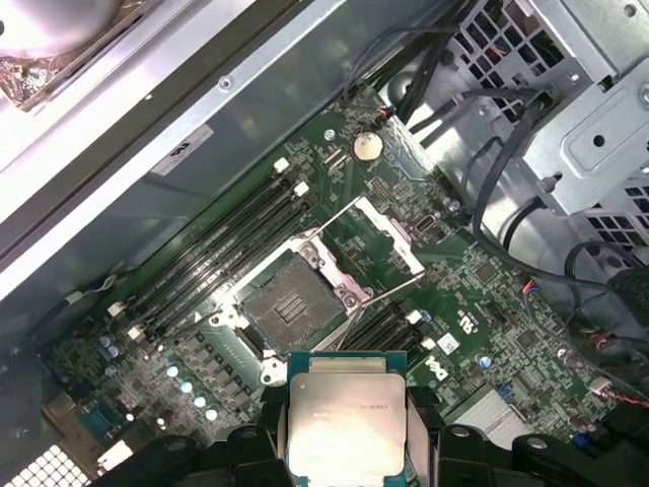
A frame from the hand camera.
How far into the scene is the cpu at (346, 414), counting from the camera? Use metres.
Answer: Close to 0.14 metres.
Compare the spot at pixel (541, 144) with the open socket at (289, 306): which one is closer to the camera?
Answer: the spot at pixel (541, 144)
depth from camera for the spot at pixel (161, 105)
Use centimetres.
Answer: It's 13 centimetres away.
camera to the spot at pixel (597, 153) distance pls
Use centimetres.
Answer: Close to 20 centimetres.
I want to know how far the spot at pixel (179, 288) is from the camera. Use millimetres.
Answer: 285 millimetres from the camera.
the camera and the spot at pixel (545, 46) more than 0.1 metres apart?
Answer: Yes.
